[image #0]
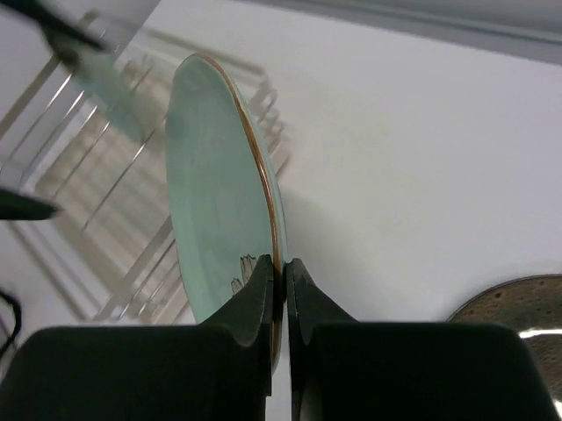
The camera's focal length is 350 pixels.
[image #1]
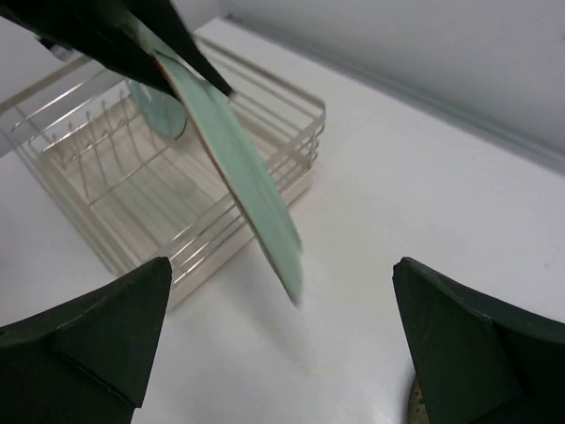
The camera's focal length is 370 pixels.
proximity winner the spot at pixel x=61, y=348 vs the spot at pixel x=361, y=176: The spot at pixel x=61, y=348.
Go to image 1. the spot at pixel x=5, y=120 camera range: 0.571 m.
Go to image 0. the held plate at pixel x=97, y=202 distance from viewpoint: 0.546 m.
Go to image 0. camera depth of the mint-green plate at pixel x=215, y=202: 0.219 m.
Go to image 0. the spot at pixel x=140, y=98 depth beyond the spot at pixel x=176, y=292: 0.182 m.
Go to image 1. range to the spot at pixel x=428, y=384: 0.114 m.
